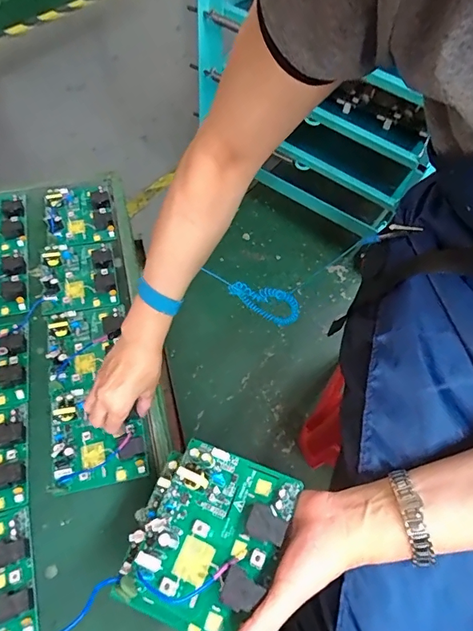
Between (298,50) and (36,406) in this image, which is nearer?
(298,50)

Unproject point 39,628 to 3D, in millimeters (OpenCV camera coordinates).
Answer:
(-209, 332, 442)

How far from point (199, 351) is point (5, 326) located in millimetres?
457

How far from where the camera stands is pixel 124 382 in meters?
0.479

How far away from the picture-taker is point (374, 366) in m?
0.393

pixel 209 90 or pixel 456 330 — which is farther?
pixel 209 90

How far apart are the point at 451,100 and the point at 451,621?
0.357m

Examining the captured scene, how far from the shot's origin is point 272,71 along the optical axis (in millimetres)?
294

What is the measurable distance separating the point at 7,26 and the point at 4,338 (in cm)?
179.7

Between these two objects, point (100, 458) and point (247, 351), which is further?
point (247, 351)

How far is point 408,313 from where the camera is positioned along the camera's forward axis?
0.373 metres

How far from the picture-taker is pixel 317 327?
1053 millimetres

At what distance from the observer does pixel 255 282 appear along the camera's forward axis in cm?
113.1

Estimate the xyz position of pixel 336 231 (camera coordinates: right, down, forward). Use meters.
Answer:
(0.291, -0.246, 1.215)

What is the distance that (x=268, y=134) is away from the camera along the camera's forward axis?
0.338 m

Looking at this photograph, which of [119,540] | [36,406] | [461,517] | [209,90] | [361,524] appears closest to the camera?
[461,517]

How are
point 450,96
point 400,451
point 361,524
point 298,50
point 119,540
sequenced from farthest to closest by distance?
point 119,540 → point 400,451 → point 361,524 → point 298,50 → point 450,96

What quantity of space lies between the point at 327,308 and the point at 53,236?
680mm

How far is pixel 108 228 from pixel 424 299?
1.795ft

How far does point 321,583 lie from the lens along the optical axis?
1.011ft

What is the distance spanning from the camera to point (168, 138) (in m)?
1.727

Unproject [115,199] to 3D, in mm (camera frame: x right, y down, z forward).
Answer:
(-224, -215, 770)

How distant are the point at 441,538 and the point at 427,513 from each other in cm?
1.9
